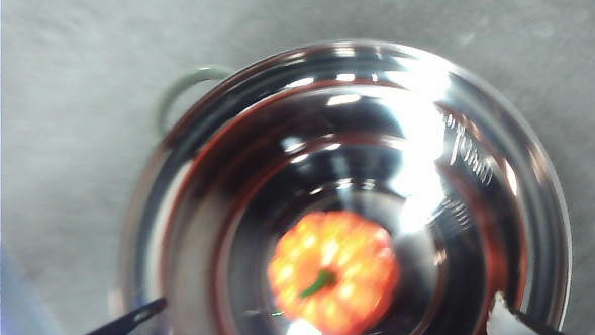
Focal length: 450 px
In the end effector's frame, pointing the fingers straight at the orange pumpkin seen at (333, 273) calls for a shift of 0.2 centimetres to the right and 5.1 centimetres down.
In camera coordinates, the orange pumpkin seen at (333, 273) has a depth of 26.3 centimetres.
